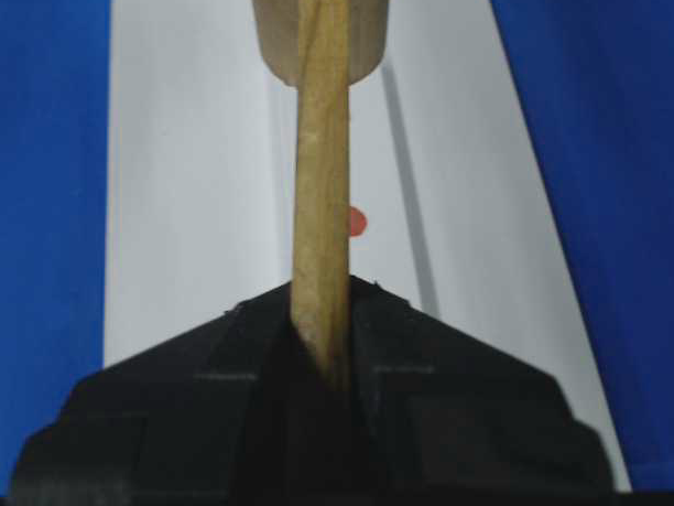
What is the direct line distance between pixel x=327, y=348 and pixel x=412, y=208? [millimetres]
252 mm.
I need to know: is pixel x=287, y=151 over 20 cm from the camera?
Yep.
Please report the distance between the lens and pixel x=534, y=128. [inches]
16.1 in.
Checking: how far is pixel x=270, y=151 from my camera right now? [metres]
0.373 m.
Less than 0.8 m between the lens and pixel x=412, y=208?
Yep.
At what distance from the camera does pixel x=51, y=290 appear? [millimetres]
324 mm.
